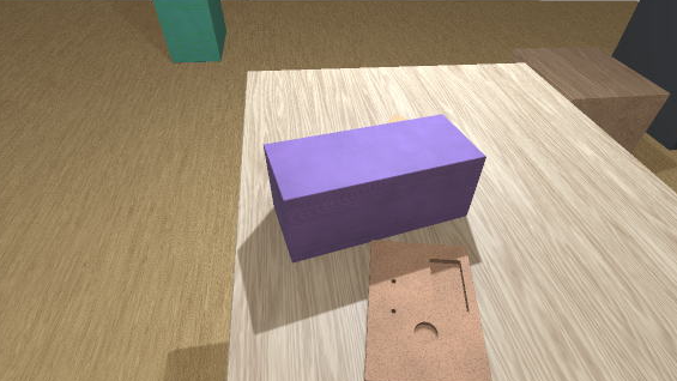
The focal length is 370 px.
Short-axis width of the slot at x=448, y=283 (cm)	3.8
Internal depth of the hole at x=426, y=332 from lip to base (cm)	0.5
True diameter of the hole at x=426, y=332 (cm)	2.5
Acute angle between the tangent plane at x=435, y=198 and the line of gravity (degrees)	0
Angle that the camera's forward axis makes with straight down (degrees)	49
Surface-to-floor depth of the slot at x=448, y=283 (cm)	0.7
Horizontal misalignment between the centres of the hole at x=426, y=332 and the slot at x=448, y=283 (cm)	6.9
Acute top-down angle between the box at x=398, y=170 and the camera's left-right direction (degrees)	19
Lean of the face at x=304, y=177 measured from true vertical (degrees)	90
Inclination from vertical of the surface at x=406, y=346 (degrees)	90
